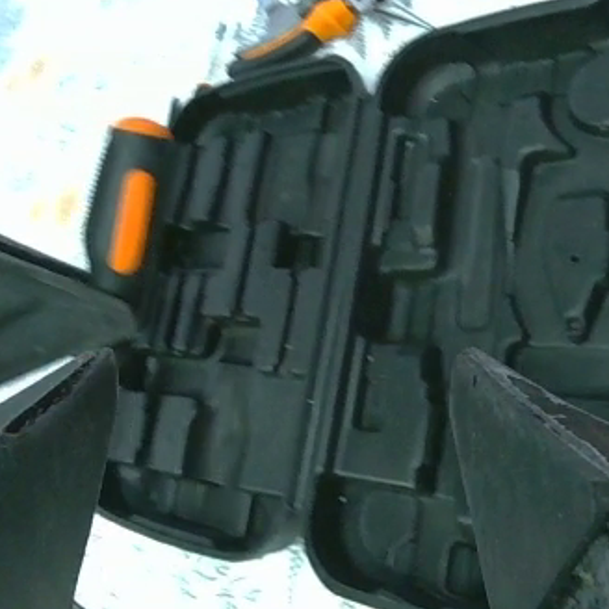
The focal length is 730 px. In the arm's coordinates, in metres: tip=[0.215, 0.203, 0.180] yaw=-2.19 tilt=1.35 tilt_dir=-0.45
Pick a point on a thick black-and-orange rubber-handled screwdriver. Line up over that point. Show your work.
Thick black-and-orange rubber-handled screwdriver: pixel (140, 149)
Where the gripper would land: (570, 472)
Offset right in the picture ~ -0.092 m
Offset up in the picture ~ 0.109 m
Picture right, in the arm's axes = (cos(yaw), sin(yaw)) = (cos(-2.19), sin(-2.19)) = (-0.580, -0.814)
Picture up, in the arm's axes = (-sin(yaw), cos(yaw)) = (0.814, -0.580)
Move = offset right * picture right + offset up * picture up = -0.092 * (-0.580, -0.814) + 0.109 * (0.814, -0.580) = (0.142, 0.012) m
Goal = tip + move = (0.215, 0.203) + (0.142, 0.012) = (0.357, 0.215) m
Length of the move = sqrt(0.142**2 + 0.012**2) = 0.143 m
Lined up already (within 0.02 m)? 0.143 >= 0.02, so no
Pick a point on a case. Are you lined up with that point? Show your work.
Case: pixel (504, 203)
Where the gripper would land: (570, 472)
Offset right in the picture ~ -0.005 m
Offset up in the picture ~ 0.111 m
Picture right, in the arm's axes = (cos(yaw), sin(yaw)) = (cos(-2.19), sin(-2.19)) = (-0.580, -0.814)
Picture up, in the arm's axes = (-sin(yaw), cos(yaw)) = (0.814, -0.580)
Move = offset right * picture right + offset up * picture up = -0.005 * (-0.580, -0.814) + 0.111 * (0.814, -0.580) = (0.093, -0.060) m
Goal = tip + move = (0.215, 0.203) + (0.093, -0.060) = (0.308, 0.143) m
Length of the move = sqrt(0.093**2 + (-0.060)**2) = 0.111 m
Lined up (within 0.02 m)? 0.111 >= 0.02, so no
